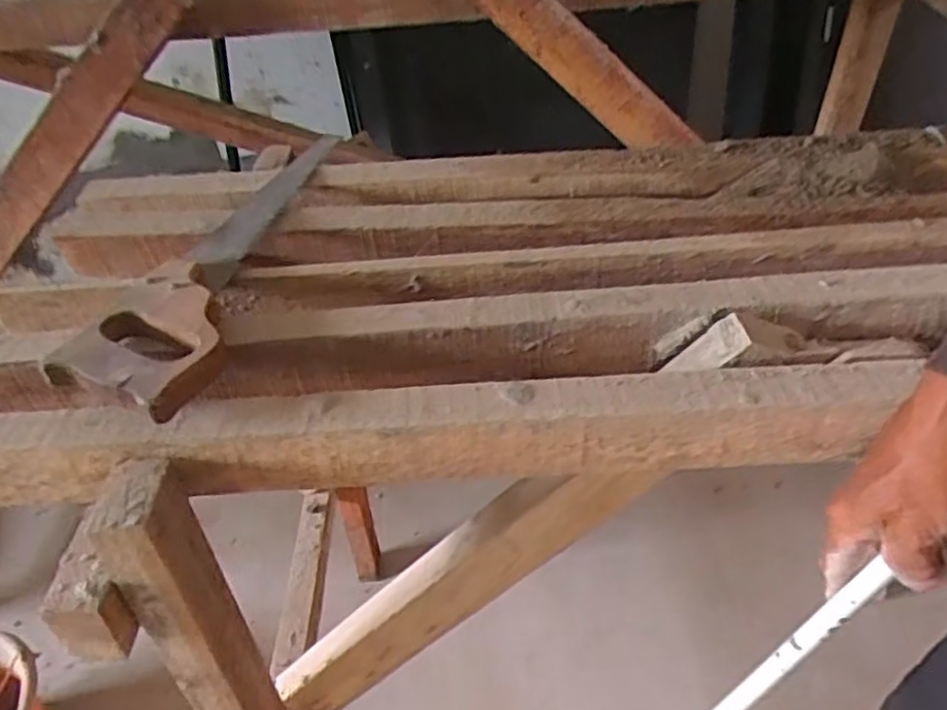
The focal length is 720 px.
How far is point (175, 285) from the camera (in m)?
0.58
